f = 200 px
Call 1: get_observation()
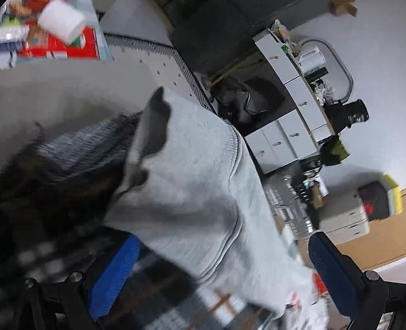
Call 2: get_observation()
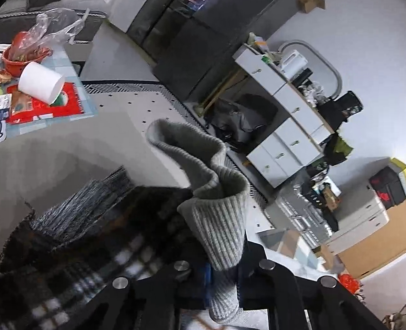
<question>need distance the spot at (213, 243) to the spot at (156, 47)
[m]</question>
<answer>1.99</answer>
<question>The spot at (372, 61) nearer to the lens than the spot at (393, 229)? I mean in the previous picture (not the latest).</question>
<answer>yes</answer>
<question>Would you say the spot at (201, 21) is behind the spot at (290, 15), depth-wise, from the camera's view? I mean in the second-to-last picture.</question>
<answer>yes</answer>
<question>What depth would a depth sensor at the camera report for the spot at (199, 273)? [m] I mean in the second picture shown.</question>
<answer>0.08</answer>
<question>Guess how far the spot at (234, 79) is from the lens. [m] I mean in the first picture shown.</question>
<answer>1.41</answer>
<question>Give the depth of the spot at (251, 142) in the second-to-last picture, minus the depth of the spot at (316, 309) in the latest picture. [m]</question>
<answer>1.34</answer>
